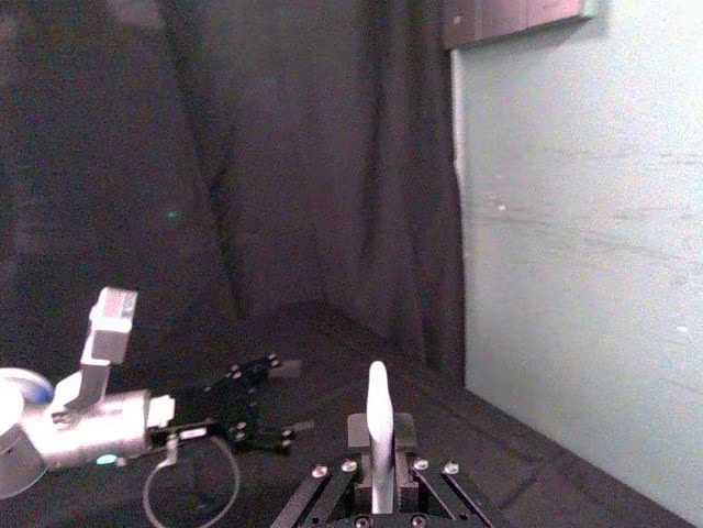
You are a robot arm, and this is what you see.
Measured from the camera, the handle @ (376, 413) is 0.142 m away.
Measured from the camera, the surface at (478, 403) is 0.571 m away.
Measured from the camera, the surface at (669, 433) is 0.680 m away.
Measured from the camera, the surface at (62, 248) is 0.687 m away.
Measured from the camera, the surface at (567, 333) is 0.785 m away.
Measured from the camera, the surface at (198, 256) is 0.782 m away.
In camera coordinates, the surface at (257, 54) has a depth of 0.722 m.
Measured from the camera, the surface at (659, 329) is 0.645 m away.
